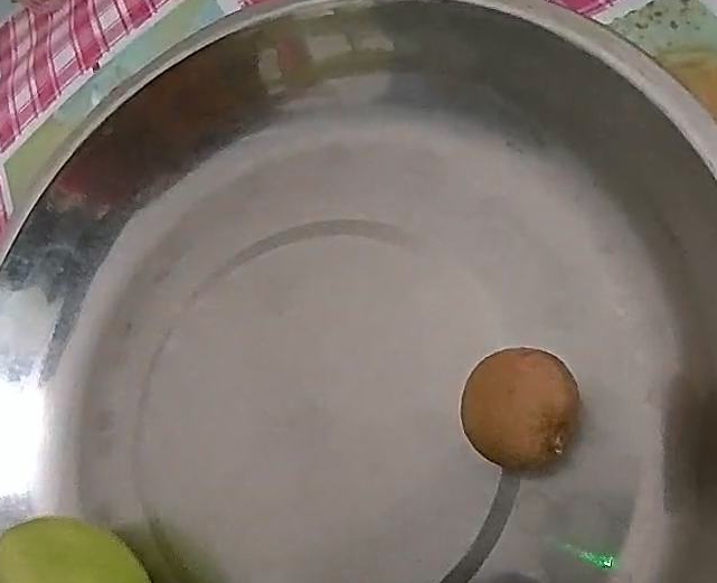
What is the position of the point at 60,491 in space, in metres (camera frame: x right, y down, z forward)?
(-0.097, 0.059, 0.198)

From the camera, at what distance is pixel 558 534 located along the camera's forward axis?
14.1 centimetres

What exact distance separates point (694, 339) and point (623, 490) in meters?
0.037

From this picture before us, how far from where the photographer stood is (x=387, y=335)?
175 millimetres

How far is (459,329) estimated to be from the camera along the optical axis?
0.553 feet

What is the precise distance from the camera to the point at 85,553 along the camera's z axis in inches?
6.19

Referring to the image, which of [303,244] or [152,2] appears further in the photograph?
[152,2]

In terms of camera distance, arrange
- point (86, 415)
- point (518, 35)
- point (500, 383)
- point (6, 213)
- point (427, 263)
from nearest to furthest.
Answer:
point (500, 383) → point (518, 35) → point (427, 263) → point (86, 415) → point (6, 213)

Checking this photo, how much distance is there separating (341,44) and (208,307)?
3.34 inches

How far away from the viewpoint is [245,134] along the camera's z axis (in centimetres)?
20.8

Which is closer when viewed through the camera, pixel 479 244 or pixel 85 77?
pixel 479 244

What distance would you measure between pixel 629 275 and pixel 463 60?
70mm

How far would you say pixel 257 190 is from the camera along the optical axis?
0.206 metres

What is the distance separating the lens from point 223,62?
0.196 meters

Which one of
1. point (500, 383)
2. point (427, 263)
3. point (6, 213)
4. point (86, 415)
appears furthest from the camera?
point (6, 213)

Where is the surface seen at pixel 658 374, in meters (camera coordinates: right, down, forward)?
(0.066, 0.017, 0.141)

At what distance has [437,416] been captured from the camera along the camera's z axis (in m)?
0.163

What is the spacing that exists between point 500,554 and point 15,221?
0.583ft

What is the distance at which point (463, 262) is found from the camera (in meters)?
0.174

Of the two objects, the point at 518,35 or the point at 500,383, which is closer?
the point at 500,383

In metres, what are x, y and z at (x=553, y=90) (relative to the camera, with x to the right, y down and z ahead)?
(0.045, -0.050, 0.158)

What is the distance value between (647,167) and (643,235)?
0.016 metres

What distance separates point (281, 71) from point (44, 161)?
0.124 meters
